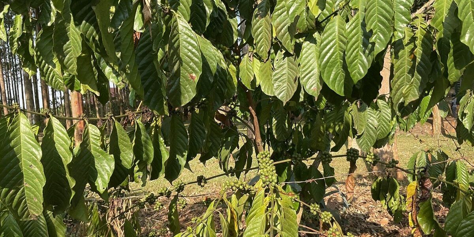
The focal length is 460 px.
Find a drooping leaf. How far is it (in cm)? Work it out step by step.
Location: (56, 165)
Opposite edges: (52, 116), (59, 211)
Span in pixels = √((59 - 52)² + (211 - 116)²) = 95 px
True span ≈ 20.0 cm
Distance from the camera = focal length × true span / span in pixels = 460 × 20.0 / 95 = 96.8 cm
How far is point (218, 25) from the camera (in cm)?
131.7
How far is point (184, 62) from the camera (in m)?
0.902
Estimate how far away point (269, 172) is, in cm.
121.6
